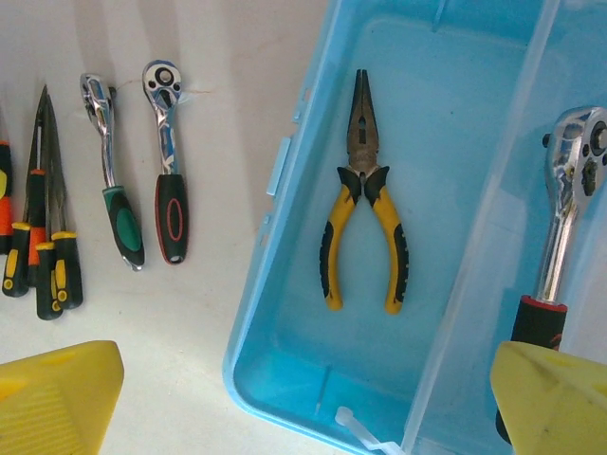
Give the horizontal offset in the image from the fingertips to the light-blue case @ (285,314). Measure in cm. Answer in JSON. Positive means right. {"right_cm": -1.5}
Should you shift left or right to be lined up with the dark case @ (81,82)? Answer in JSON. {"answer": null}
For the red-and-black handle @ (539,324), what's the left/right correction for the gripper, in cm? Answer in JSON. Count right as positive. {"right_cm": 9.9}
